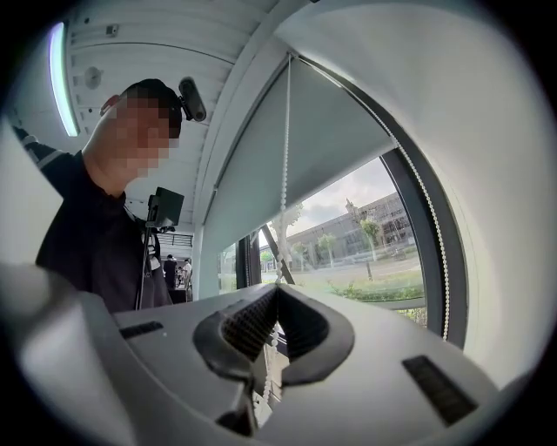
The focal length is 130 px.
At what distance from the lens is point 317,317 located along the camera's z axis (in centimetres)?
6.4

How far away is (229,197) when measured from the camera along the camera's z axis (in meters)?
1.131

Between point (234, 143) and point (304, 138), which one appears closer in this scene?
point (304, 138)

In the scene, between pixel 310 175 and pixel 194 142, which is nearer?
pixel 310 175

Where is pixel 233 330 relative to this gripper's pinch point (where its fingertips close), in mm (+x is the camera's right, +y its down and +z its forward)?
(-19, 10, -46)

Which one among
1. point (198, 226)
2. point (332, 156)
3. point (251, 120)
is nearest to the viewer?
point (332, 156)

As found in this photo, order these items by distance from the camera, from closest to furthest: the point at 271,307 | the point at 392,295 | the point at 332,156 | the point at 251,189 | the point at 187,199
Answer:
the point at 271,307, the point at 332,156, the point at 392,295, the point at 251,189, the point at 187,199

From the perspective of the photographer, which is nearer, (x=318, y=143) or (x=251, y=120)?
(x=318, y=143)

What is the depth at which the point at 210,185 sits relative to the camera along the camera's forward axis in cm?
181.8

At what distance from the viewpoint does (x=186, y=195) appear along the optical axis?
237.6 cm

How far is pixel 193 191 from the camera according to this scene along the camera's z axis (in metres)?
2.283

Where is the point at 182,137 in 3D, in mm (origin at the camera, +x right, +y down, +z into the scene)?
(-1200, -1042, 1257)

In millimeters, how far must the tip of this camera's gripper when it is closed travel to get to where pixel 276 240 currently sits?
803

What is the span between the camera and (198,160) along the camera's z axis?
1.656 meters

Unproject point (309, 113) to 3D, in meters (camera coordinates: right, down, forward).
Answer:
(0.118, -0.414, 0.419)

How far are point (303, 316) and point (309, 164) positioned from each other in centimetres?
41.9

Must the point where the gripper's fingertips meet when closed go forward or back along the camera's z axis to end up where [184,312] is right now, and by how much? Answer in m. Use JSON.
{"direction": "back", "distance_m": 0.051}

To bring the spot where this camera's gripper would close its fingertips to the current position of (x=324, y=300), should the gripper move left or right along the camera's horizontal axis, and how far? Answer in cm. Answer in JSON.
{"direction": "right", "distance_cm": 3.7}

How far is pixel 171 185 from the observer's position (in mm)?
2040

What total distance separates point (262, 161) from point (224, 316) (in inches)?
29.67

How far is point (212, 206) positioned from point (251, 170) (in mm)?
1478

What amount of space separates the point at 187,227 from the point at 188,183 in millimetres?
2036

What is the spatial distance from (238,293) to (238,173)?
1.070 m

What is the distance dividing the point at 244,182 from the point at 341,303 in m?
0.919

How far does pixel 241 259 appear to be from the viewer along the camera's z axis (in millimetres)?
869

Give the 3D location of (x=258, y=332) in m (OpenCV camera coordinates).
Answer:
(-0.015, 0.080, 0.077)

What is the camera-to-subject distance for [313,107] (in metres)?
0.402
